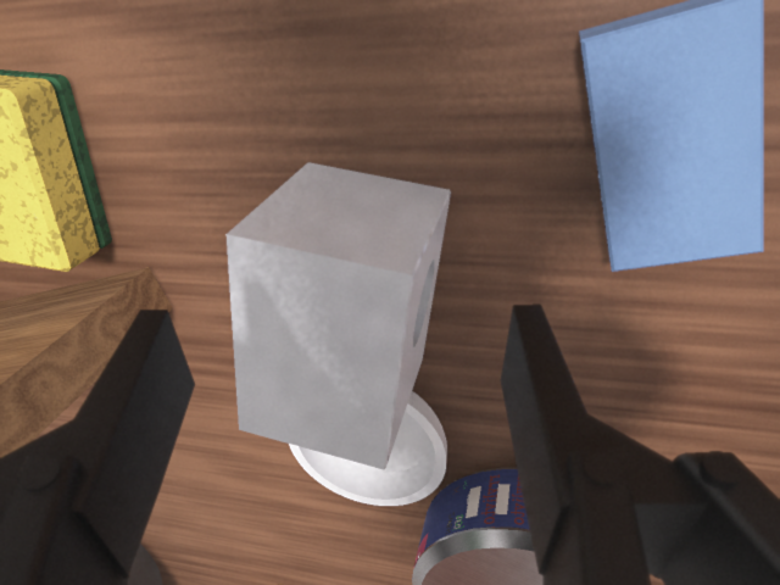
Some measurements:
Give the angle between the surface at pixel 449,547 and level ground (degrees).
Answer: 45°
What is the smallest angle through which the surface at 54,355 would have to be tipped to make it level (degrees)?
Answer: 90°
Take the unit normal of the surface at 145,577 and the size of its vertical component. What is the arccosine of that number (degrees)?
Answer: 66°
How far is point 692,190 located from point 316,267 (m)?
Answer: 0.09 m
